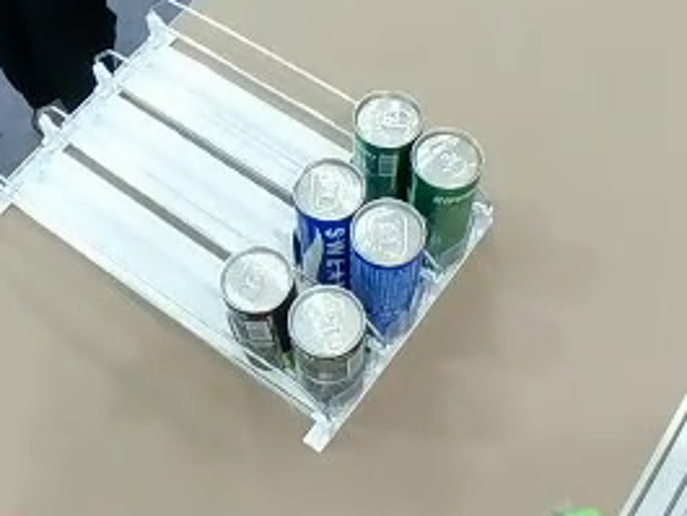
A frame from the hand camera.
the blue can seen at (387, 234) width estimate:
0.048 meters
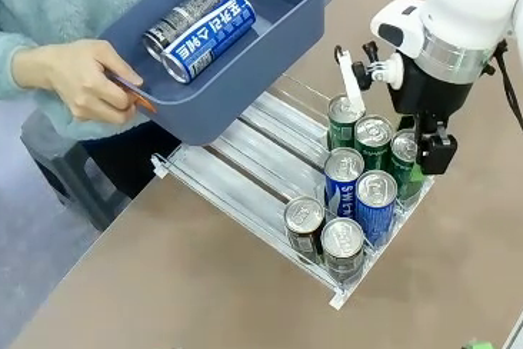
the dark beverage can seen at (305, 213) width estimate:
0.044 meters
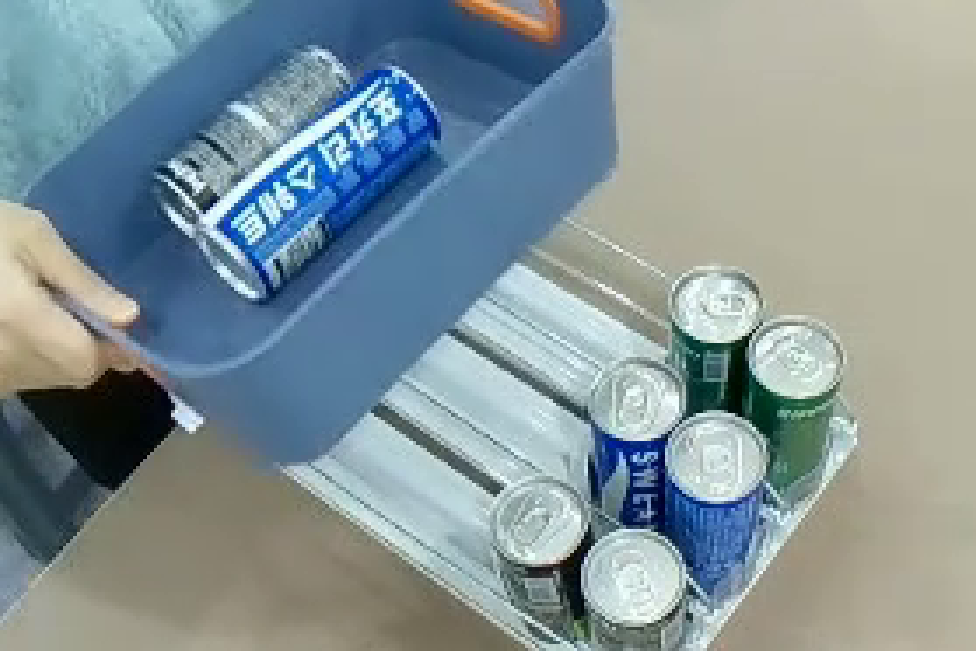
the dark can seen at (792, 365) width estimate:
0.045 meters
